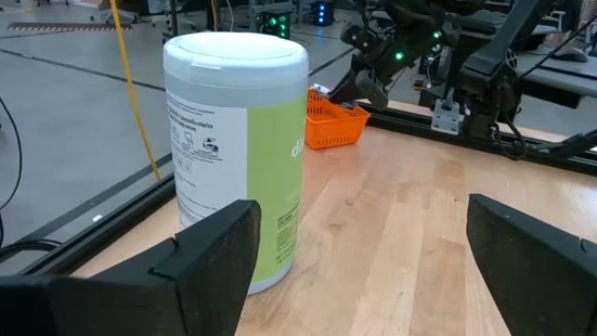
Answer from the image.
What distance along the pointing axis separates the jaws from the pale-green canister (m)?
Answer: 0.133 m
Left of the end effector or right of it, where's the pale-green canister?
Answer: Left
